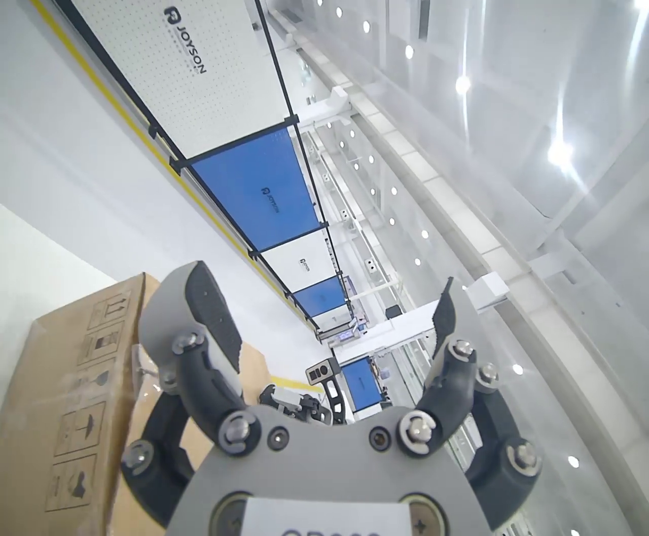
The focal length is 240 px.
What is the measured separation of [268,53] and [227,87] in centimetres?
38.8

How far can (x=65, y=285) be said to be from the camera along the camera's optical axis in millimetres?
324

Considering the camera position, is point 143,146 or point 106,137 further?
point 143,146

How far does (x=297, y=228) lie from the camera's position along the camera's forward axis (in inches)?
125.37

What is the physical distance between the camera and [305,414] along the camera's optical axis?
38.4cm

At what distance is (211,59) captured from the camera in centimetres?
158.3

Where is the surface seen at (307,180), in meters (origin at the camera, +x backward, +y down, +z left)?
(-2.662, -0.960, 0.260)

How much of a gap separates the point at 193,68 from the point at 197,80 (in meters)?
0.075

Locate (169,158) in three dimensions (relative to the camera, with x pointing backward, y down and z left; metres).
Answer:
(-2.032, -0.952, 1.403)

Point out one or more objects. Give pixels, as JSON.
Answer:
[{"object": "white label", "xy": [325, 518]}]

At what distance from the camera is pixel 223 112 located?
1.878m

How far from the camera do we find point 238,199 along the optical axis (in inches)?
100.59

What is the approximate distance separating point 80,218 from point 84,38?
1.229 metres

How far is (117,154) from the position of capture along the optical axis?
4.756 ft

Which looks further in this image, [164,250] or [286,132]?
[286,132]

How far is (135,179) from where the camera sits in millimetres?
1551

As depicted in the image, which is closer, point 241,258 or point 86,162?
point 86,162

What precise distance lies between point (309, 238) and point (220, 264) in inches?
54.19
